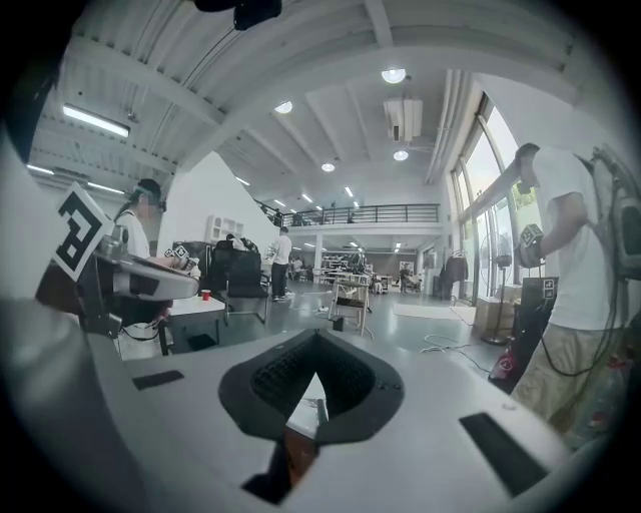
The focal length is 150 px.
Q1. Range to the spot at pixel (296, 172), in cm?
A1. Its depth is about 689.8 centimetres.

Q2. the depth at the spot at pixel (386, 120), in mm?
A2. Close to 3626 millimetres.

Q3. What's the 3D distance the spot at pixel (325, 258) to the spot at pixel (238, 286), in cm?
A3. That's roughly 485.6 centimetres.

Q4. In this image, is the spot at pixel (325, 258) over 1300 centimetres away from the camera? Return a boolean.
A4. False

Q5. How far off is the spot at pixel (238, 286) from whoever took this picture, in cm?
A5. It's about 193.0 centimetres away.

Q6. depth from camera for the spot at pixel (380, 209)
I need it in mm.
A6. I'd say 5701 millimetres.

